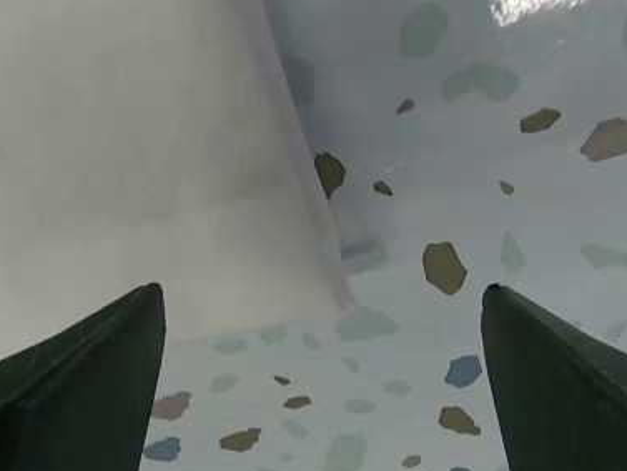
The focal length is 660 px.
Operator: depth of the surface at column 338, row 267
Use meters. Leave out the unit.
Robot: 0.202
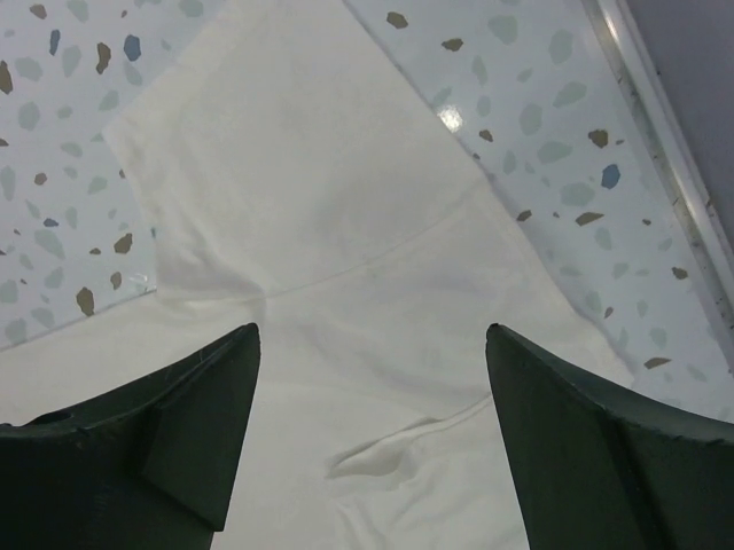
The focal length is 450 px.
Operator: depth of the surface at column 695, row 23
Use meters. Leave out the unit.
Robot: 0.265
